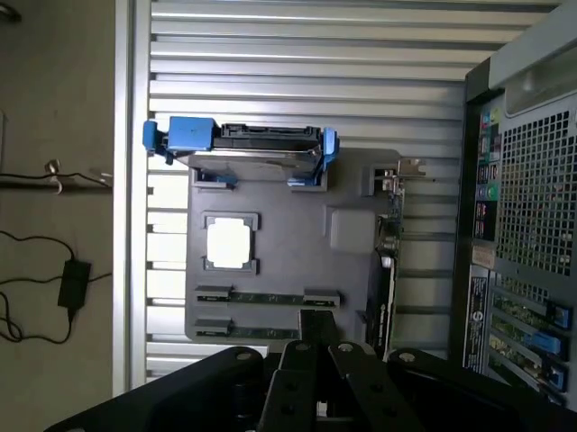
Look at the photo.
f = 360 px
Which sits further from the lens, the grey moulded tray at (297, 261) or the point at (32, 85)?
the point at (32, 85)
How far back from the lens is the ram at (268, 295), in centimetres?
36.6 cm
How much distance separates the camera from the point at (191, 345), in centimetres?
38.2 cm
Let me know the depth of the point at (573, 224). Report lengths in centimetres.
22.5 cm
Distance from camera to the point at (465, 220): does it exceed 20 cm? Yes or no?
yes
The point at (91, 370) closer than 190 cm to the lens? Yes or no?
yes
